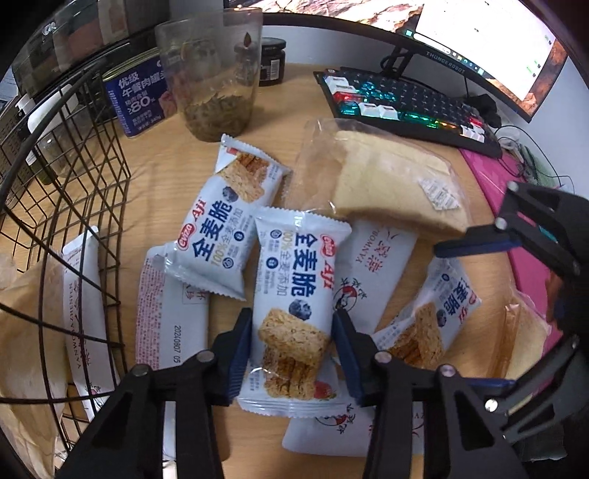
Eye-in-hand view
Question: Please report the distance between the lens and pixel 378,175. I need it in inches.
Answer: 5.7

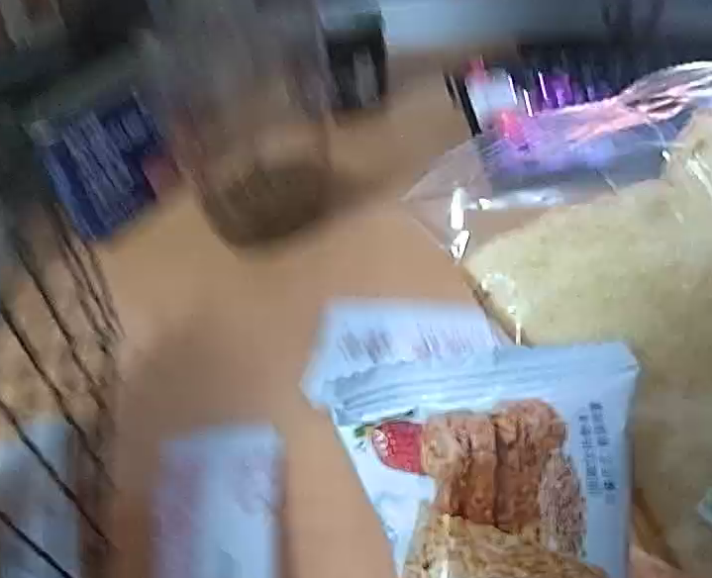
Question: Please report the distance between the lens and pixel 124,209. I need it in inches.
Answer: 13.9

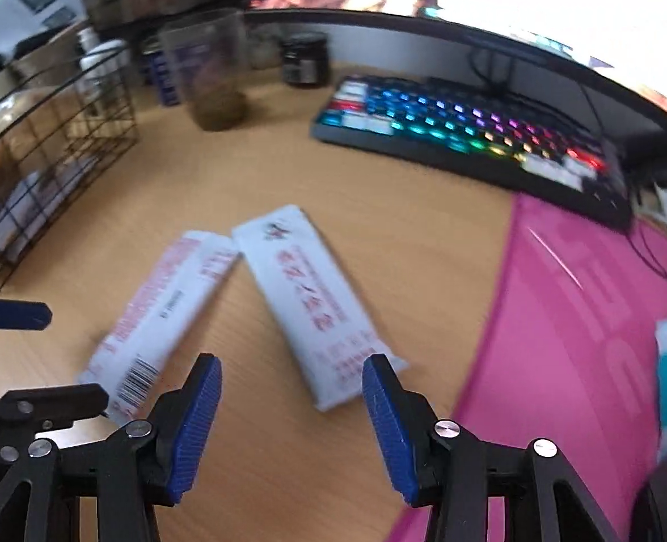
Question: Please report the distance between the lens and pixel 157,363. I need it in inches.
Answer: 6.8

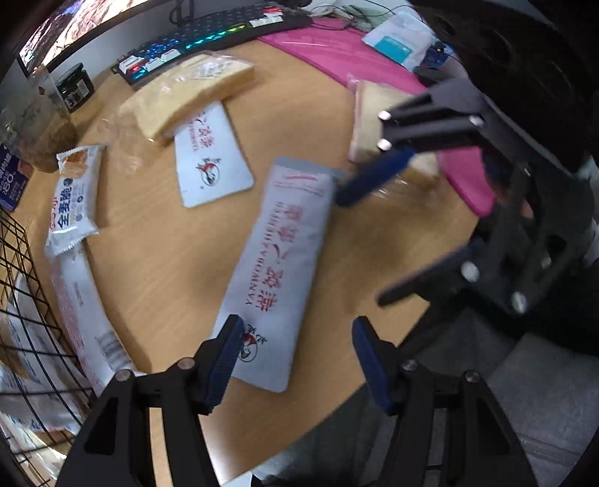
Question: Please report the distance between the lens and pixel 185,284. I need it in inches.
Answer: 5.2

